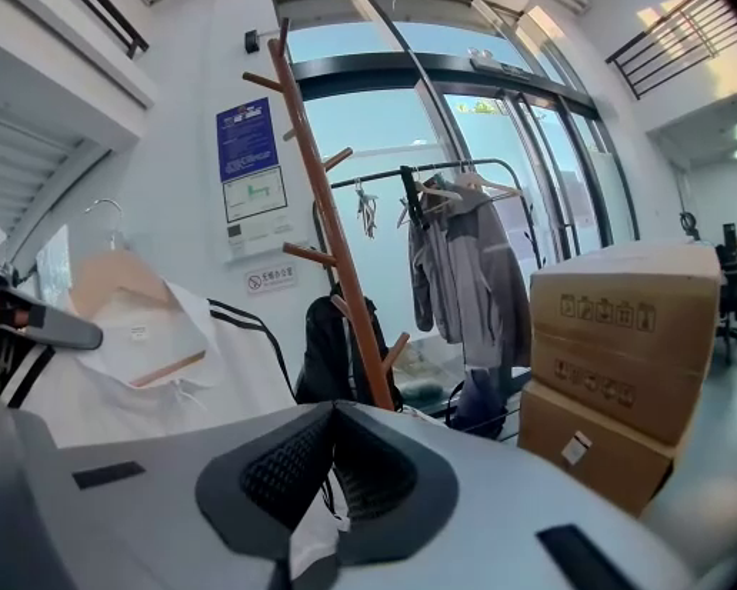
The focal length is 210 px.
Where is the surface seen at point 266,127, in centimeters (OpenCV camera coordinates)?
(-47.0, -82.1, 81.3)

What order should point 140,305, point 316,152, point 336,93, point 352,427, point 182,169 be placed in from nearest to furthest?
point 352,427 < point 140,305 < point 316,152 < point 182,169 < point 336,93

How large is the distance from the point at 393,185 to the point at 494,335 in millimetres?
971

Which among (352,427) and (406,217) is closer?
(352,427)

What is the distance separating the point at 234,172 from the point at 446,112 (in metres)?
1.43

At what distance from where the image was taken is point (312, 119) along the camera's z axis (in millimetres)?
1201

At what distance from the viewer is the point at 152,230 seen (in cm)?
76.6

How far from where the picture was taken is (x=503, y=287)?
754 mm

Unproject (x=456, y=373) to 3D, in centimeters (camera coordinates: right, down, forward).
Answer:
(67.9, 59.3, 156.7)

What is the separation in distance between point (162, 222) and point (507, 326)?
65.31 inches

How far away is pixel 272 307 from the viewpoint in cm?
90.9

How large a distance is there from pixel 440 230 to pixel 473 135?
43.34 inches

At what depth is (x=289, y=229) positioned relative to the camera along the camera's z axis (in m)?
0.87

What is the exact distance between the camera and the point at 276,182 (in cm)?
84.2

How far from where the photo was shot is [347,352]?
2.586ft

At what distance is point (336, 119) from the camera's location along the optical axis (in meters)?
1.23

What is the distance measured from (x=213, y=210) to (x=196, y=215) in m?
0.11

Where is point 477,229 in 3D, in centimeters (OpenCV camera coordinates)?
(42.8, -25.1, 79.0)

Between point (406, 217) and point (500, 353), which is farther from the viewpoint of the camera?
point (406, 217)

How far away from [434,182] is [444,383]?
1391 mm

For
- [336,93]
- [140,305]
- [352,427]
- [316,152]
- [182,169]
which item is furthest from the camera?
[336,93]

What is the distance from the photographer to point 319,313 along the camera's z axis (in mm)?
807
